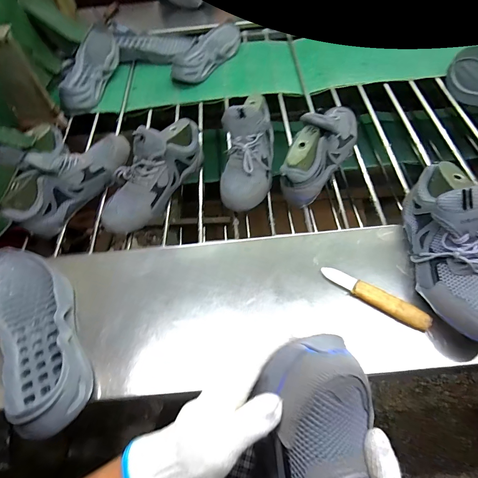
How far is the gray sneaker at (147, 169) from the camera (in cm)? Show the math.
Edge pixels: (179, 119), (132, 232)
Real size across the view: about 23.8 cm
Size in the image = sqrt((179 - 132)^2 + (232 - 119)^2) = 122 px
Focal length: about 310 px
Distance = focal length * real size / size in the image = 310 * 23.8 / 122 = 60.5 cm
